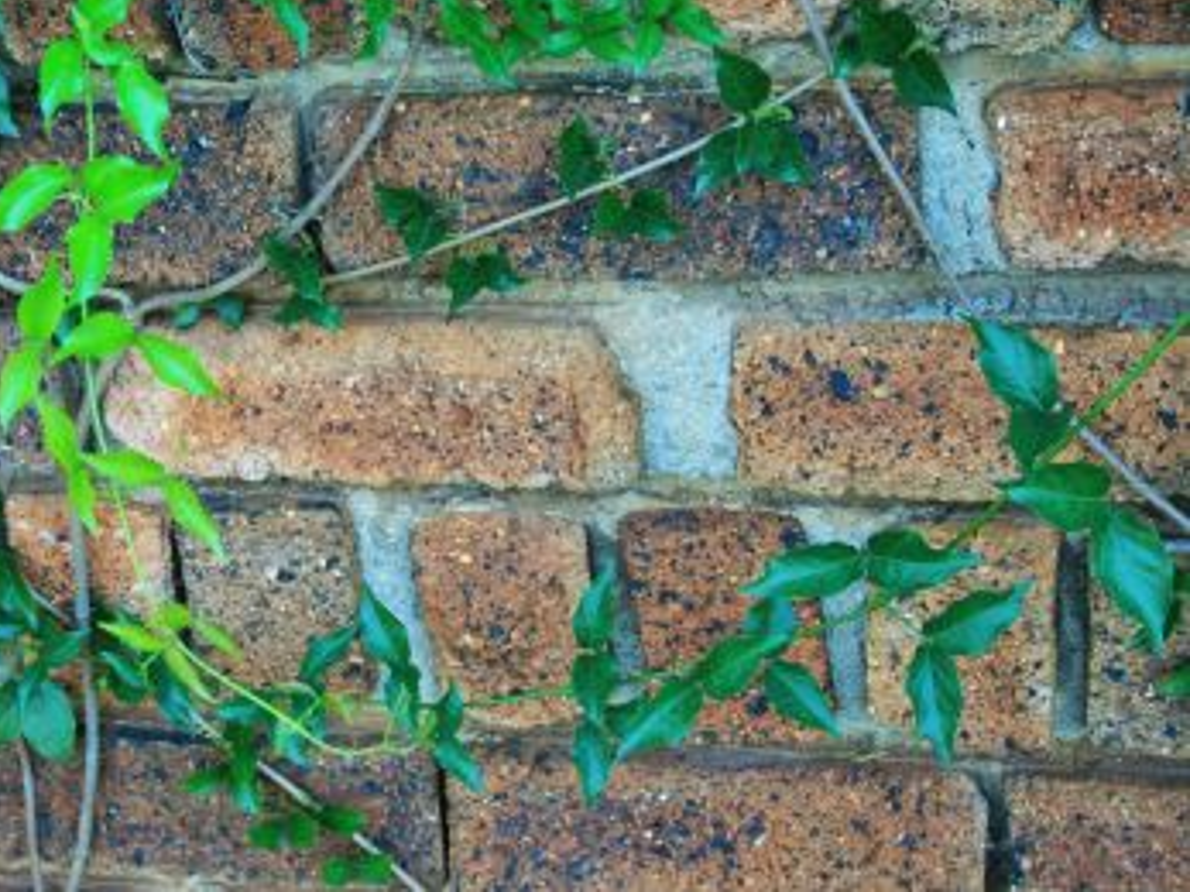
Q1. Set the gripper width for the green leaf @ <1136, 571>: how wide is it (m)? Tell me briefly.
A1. roughly 0.03 meters

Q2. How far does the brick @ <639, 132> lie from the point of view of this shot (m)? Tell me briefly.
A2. It's 1.27 meters away.

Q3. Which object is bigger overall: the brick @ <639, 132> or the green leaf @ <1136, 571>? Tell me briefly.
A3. That would be the brick.

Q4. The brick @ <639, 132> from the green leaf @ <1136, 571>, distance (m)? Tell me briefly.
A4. Close to 0.25 meters.

